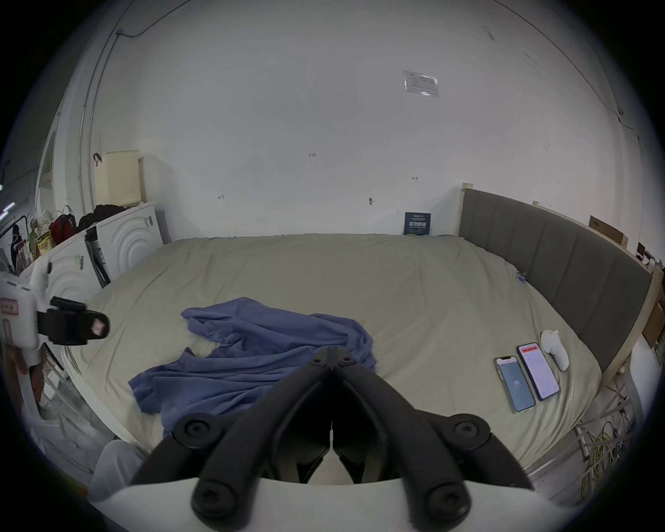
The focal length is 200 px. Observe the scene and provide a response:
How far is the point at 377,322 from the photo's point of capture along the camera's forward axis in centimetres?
45.4

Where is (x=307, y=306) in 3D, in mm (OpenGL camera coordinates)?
(-69, -107, -519)

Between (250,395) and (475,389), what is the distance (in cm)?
41.0

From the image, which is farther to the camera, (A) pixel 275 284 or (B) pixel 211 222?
(B) pixel 211 222

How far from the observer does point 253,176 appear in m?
1.085

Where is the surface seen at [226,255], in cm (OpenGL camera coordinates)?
(-50.5, 5.0, -85.0)

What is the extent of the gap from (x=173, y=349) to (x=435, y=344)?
2.034 feet

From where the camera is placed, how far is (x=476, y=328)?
1.306 ft

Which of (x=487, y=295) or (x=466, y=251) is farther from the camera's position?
(x=466, y=251)

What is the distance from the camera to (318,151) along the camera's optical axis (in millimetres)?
1015

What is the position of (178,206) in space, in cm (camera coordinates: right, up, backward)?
(-119.7, 46.3, -117.1)

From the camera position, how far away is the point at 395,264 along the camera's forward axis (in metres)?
0.723

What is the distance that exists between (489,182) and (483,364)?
128.7cm

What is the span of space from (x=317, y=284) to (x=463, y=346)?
17.71 inches

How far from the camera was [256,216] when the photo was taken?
3.915 ft

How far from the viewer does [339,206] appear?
115.3 centimetres

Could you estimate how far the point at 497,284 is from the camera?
535mm

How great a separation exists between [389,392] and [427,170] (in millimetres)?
1279

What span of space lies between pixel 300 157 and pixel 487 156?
1.243 meters

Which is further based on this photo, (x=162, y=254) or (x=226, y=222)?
(x=226, y=222)

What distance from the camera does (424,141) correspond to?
94.4 centimetres

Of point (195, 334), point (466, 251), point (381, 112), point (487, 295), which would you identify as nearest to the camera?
point (195, 334)

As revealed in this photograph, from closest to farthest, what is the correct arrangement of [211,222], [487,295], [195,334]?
1. [195,334]
2. [487,295]
3. [211,222]
